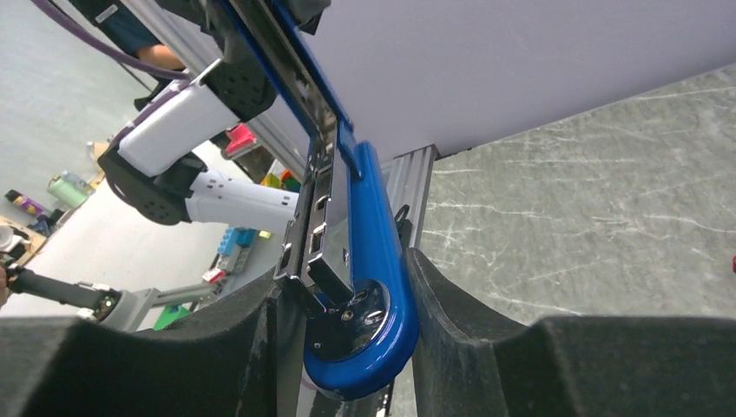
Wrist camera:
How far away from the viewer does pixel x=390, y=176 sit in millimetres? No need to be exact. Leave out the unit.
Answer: 791
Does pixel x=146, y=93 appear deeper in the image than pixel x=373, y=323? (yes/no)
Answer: yes
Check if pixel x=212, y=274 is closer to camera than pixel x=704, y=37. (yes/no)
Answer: no
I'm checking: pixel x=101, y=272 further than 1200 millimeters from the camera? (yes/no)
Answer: yes
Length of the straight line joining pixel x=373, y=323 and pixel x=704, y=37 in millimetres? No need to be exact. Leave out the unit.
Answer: 677
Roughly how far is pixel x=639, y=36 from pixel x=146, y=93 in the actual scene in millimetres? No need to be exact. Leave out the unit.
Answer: 3308
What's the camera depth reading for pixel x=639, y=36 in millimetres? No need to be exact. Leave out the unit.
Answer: 539
